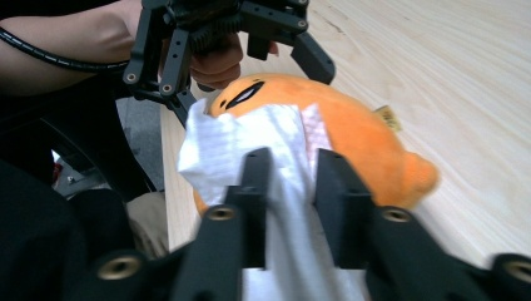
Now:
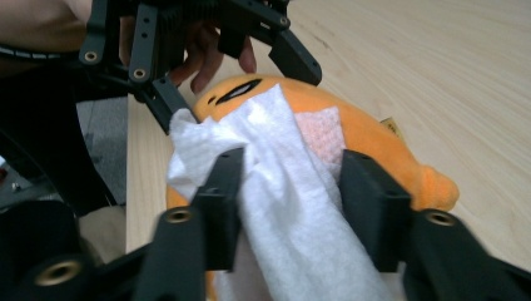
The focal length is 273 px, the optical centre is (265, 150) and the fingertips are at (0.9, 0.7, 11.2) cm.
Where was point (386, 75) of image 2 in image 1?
[397, 56]
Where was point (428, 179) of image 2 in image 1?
[410, 167]
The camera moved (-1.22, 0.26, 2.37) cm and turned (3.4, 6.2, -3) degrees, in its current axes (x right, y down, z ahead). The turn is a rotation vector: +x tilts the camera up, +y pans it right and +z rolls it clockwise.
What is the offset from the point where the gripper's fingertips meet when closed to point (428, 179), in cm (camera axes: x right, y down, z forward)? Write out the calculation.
Same point in image 1: (410, 167)
Lens distortion: small
With the camera's turn undone = (410, 167) rotated by (-3.4, -6.2, 3) degrees = (373, 189)
Parallax in x = 373 - 428 = -55 px
Pixels from centre = 373 - 265 = 108 px
Depth = (focal length × move right - pixels from centre × move ahead) / parallax = (273 × (-1.22) - 108 × 2.37) / (-55) = (-333.06 - 255.96) / (-55) = -589.02 / (-55) = 10.7 cm
Right of the camera = (x - centre x) × depth / focal length = (428 - 265) × 10.7 / 273 = 6.4 cm
Down from the camera = (y - centre y) × depth / focal length = (179 - 150) × 10.7 / 273 = 1.1 cm
From the fingertips = (right, down, depth) - fingertips = (6.4, 1.1, 10.7) - (0.9, 0.7, 11.2) = (5.5, 0.4, -0.5) cm
If I closed now, would that point be between the fingertips? no
